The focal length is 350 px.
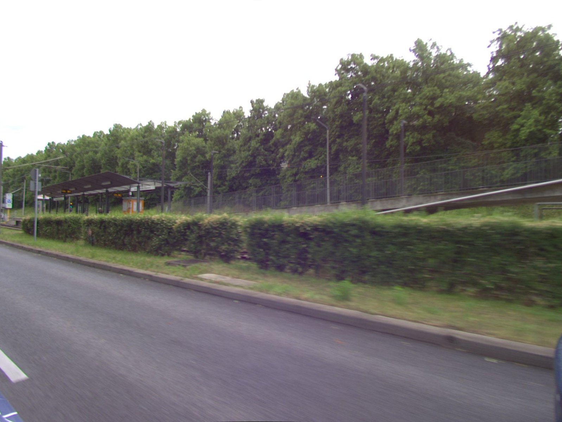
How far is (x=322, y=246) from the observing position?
753 centimetres

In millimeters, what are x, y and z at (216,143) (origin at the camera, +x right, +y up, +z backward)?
(-9724, 9874, -52461)

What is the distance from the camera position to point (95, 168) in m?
75.5

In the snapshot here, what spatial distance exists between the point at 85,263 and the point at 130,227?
2904mm

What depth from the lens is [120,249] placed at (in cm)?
1297

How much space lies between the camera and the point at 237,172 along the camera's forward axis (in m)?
48.0

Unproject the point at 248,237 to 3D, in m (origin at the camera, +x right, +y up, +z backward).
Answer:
(-0.80, -0.64, -8.62)

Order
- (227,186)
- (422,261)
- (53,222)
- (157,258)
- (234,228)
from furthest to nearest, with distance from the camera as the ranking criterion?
(227,186) → (53,222) → (157,258) → (234,228) → (422,261)

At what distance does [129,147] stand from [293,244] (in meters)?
70.3

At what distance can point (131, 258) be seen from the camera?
10.2 metres

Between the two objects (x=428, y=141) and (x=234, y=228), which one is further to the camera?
(x=428, y=141)

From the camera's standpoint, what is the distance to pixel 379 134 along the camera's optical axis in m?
37.7

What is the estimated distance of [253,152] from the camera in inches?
1805

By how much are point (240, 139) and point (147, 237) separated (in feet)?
140

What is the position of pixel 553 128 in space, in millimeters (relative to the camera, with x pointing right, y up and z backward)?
(22397, 6609, -30339)

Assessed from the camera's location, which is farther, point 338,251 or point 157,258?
point 157,258

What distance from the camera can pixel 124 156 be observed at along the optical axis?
67.3 metres

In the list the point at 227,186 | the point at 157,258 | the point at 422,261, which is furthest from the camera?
the point at 227,186

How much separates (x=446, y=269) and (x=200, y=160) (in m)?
52.2

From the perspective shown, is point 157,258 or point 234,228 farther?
point 157,258

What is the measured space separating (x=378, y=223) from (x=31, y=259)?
11.2 meters

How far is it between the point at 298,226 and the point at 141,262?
480 cm

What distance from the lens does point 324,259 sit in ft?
24.6
